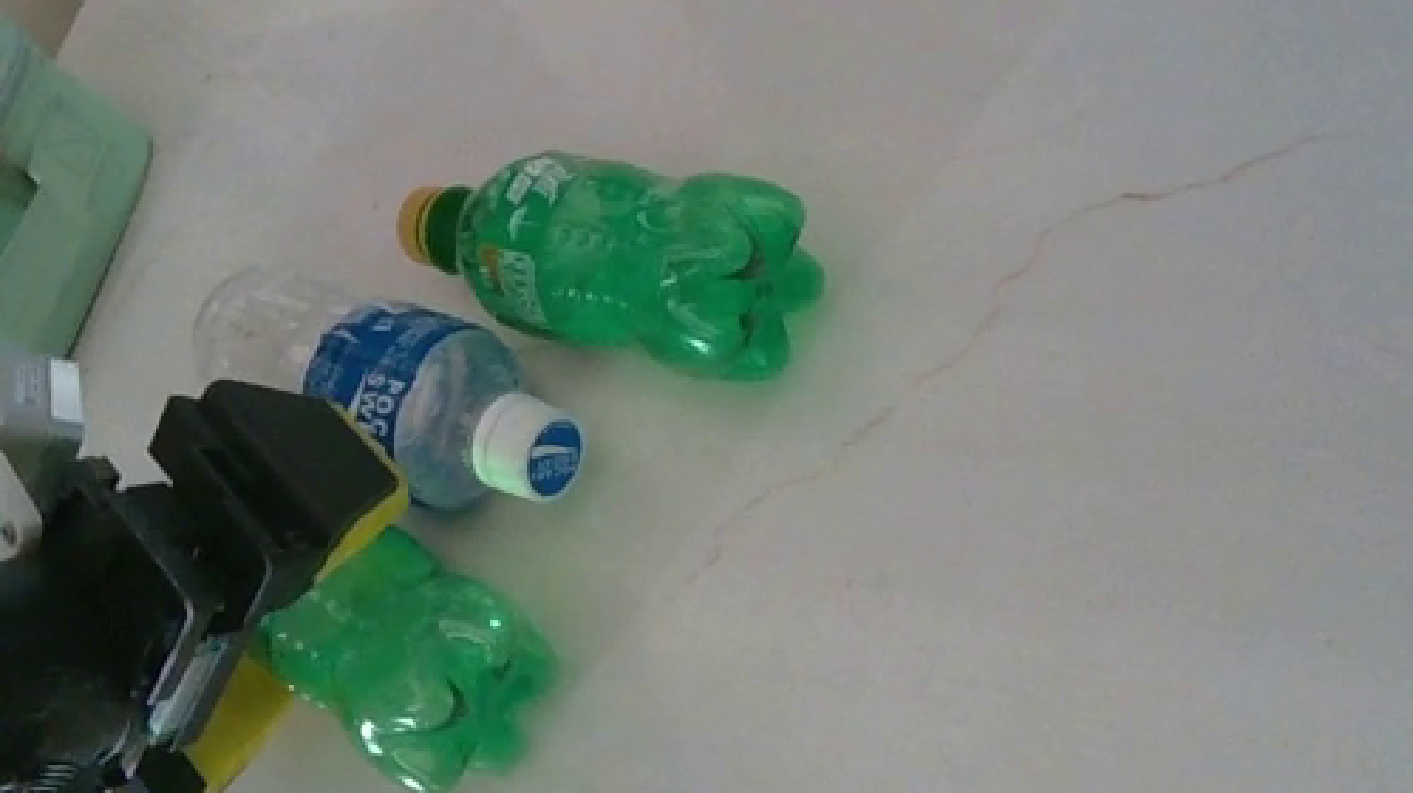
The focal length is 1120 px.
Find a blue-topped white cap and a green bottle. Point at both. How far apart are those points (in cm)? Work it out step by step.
Blue-topped white cap: pixel (525, 446), depth ≈ 33.3 cm
Green bottle: pixel (587, 253), depth ≈ 33.6 cm
Offset across the image ≈ 6.1 cm
Depth offset = 33.6 − 33.3 = 0.3 cm
Distance = √(offset across the image² + depth offset²) = √(6.1² + 0.3²) = 6.1 cm
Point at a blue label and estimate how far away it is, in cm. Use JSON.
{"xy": [366, 361], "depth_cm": 35.3}
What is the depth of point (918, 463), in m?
0.318
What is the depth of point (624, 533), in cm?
35.7
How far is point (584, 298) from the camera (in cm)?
34.0
